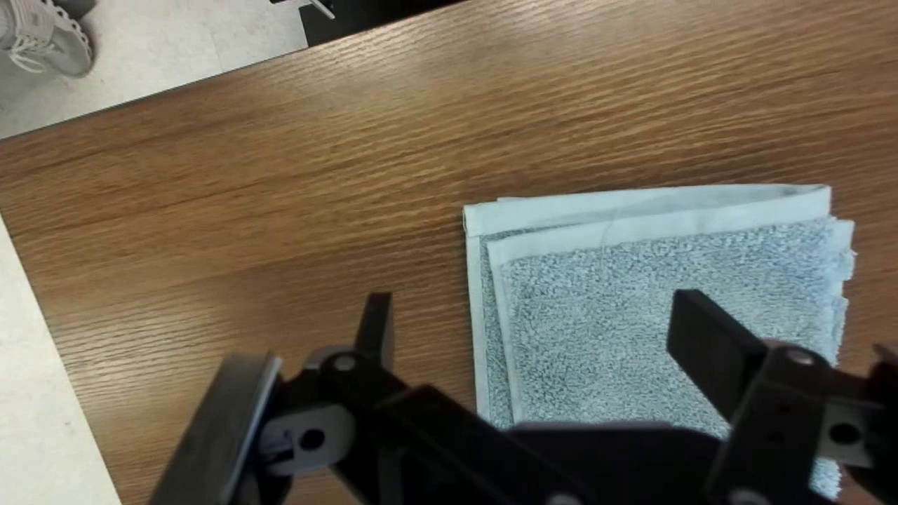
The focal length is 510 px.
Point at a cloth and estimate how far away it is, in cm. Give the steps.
Pixel: (596, 315)
Edges: (471, 324), (848, 304)
Apparent size = √((848 - 471)² + (324 - 304)²) = 378 px
True size ≈ 19.1 cm
Depth = focal length × true size / apparent size = 510 × 19.1 / 378 = 25.8 cm
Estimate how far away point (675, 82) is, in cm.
26.2
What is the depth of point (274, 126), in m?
0.285
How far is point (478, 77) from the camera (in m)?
0.270
